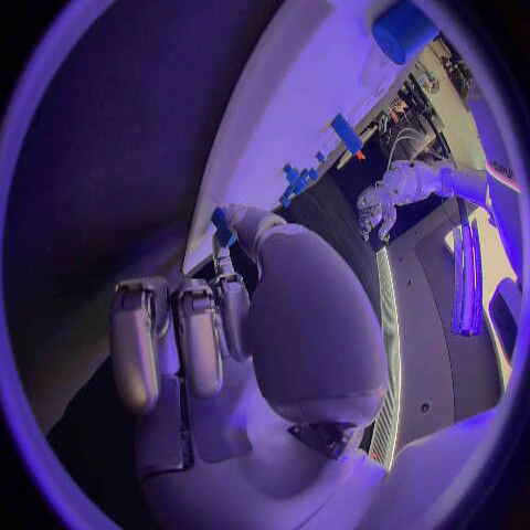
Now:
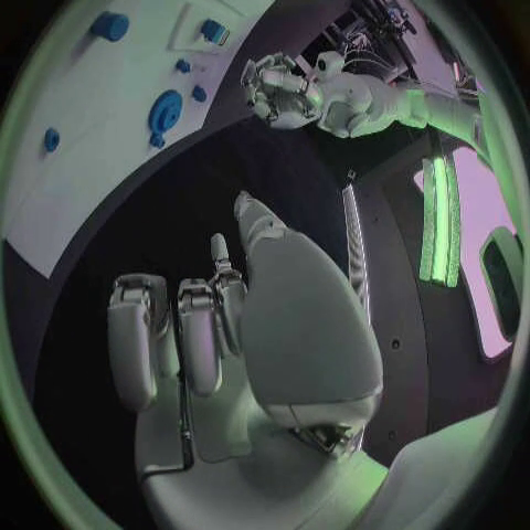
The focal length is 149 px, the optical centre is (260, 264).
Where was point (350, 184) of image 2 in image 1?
[384, 247]
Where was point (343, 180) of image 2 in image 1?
[378, 243]
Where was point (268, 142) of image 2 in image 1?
[315, 205]
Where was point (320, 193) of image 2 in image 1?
[358, 256]
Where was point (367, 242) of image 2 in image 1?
[400, 306]
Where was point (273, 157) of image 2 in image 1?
[319, 219]
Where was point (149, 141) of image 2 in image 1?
[279, 198]
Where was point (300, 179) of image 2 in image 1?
[342, 241]
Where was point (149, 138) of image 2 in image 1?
[280, 196]
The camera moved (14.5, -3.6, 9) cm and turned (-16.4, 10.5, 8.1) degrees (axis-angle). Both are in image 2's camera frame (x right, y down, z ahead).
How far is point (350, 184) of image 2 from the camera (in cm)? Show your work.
Match in image 1: (384, 247)
Lens distortion: too large to triangulate
Estimated depth ≈ 235.2 cm
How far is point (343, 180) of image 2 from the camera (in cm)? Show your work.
Match in image 1: (378, 243)
Lens distortion: too large to triangulate
Estimated depth ≈ 239.1 cm
